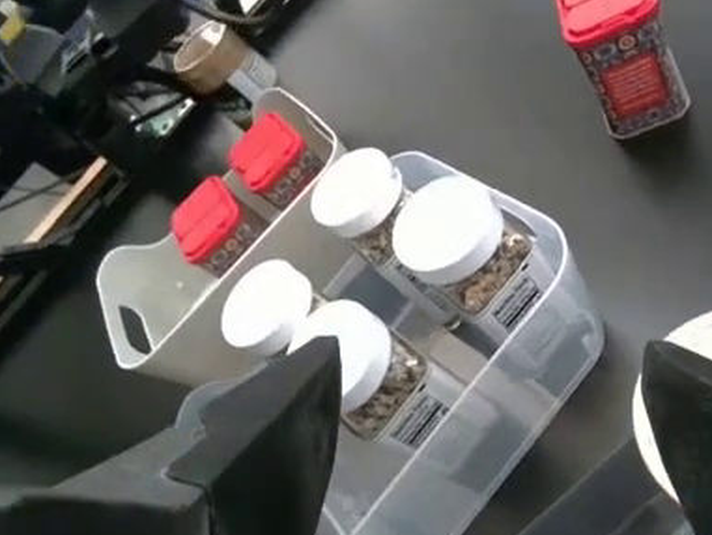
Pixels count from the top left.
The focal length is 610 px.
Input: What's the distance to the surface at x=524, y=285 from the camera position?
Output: 25.0cm
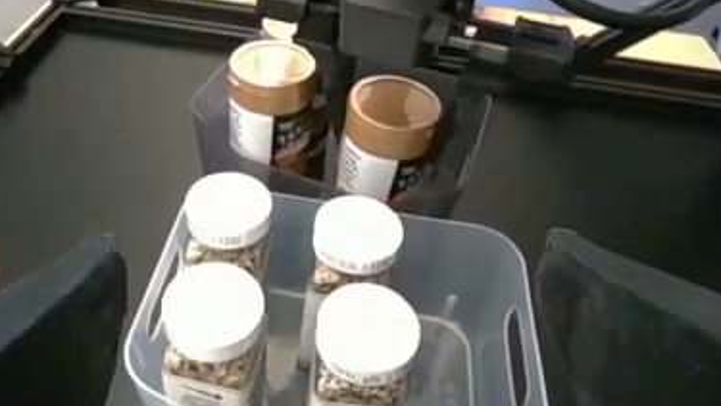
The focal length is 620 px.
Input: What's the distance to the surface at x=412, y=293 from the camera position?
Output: 41.6cm
